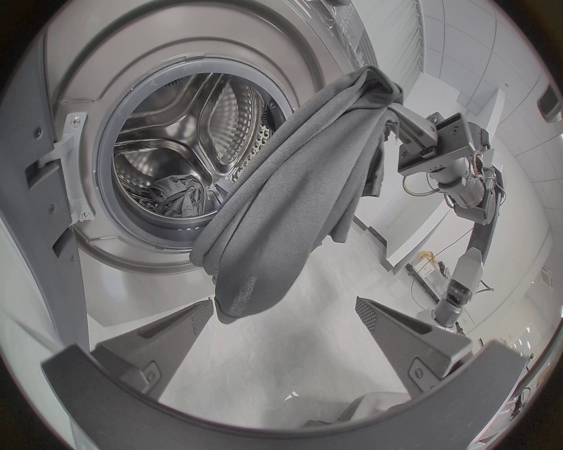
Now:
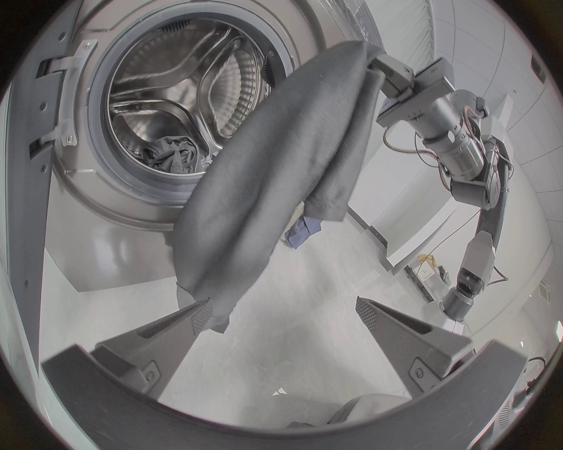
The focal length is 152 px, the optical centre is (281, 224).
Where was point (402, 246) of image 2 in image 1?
[402, 246]
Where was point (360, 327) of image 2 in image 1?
[364, 329]
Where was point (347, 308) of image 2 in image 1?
[350, 312]
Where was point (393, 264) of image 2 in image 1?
[393, 265]
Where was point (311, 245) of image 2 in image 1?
[313, 255]
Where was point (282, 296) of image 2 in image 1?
[290, 308]
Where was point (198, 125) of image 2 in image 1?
[199, 157]
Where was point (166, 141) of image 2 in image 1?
[172, 180]
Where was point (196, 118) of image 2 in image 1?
[196, 150]
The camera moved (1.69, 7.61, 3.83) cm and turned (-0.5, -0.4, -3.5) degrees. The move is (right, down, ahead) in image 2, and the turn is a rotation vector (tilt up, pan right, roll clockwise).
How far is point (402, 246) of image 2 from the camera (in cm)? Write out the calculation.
Same point in image 1: (402, 246)
Lens distortion: too large to triangulate
Estimated depth ~ 139.9 cm
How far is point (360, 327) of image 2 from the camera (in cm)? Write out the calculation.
Same point in image 1: (364, 329)
Lens distortion: too large to triangulate
Estimated depth ~ 66.7 cm
